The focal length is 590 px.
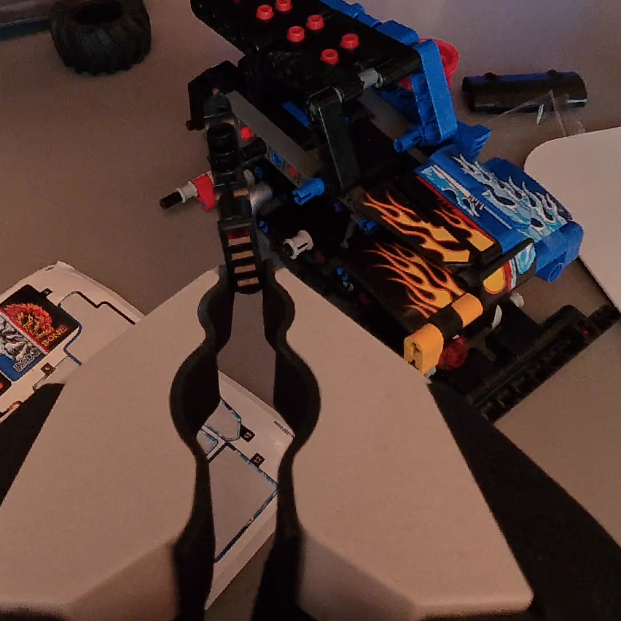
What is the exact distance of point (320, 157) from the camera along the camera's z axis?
18.0 cm

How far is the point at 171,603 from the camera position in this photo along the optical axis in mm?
69

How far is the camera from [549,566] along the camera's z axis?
0.230ft

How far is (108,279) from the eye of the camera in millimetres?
240

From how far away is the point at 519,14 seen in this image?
1.232 ft

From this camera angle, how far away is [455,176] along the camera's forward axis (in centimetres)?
18.9

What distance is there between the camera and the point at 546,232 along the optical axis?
7.64 inches

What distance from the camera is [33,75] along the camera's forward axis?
325 millimetres
